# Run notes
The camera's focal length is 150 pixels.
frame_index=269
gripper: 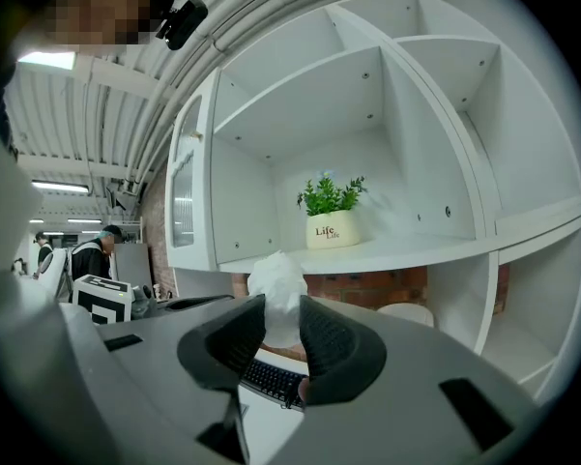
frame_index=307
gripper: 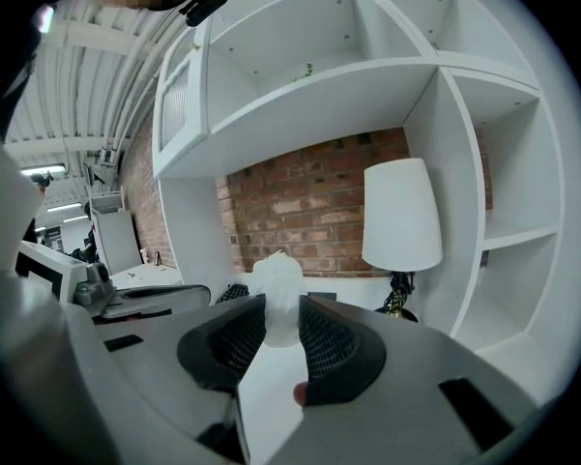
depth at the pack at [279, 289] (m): 0.113
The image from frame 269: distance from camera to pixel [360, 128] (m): 0.324
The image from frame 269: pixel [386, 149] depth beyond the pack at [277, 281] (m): 0.197
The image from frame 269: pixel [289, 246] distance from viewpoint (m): 0.465
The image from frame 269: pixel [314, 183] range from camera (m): 0.417
